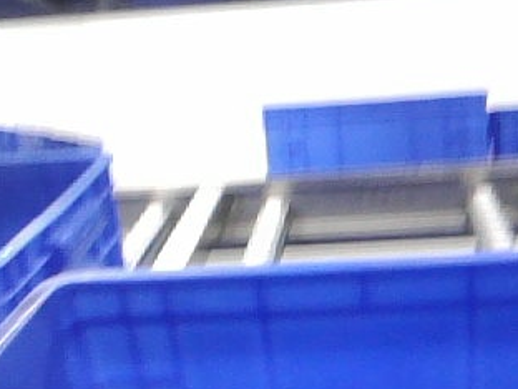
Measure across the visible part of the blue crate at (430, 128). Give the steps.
Real size ≈ 41.7 cm
Edge pixels: (267, 142), (487, 127)
Apparent size = sqrt((487 - 267)^2 + (142 - 127)^2) = 221 px
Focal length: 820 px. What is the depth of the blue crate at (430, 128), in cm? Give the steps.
Distance = focal length * real size / apparent size = 820 * 41.7 / 221 = 154.7 cm
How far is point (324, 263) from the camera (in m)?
0.537
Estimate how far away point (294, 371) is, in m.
0.568
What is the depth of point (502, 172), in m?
1.193
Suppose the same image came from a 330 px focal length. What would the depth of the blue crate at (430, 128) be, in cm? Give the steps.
Distance = focal length * real size / apparent size = 330 * 41.7 / 221 = 62.3 cm
